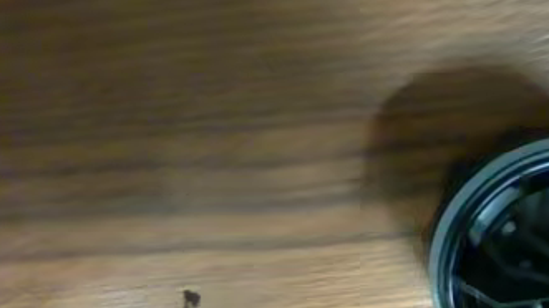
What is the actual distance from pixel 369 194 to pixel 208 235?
0.039 meters

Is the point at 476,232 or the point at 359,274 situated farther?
the point at 359,274

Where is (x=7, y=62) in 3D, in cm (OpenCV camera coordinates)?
(-5.9, -2.1, 13.0)

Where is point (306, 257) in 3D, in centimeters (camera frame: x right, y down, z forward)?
(0.8, 2.4, 12.7)

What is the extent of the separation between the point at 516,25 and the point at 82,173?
103 mm

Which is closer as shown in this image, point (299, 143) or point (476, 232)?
point (476, 232)

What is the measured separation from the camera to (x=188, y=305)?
0.441 feet

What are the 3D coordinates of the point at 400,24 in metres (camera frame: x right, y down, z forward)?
(0.027, -0.028, 0.112)

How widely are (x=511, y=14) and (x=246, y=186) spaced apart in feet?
0.228

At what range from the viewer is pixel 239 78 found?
121mm

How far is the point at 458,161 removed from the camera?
116mm

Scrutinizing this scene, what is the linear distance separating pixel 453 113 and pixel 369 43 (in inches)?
0.94

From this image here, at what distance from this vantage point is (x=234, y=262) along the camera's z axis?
0.130 meters

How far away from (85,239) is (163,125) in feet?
0.114

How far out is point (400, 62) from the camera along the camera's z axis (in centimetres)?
11.4

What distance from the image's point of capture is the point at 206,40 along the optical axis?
0.120 metres

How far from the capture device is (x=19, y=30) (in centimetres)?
12.7

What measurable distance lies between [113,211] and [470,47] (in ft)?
0.294

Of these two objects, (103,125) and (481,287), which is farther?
(103,125)

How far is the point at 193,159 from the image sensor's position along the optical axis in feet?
0.415

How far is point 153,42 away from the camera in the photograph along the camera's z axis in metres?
0.123
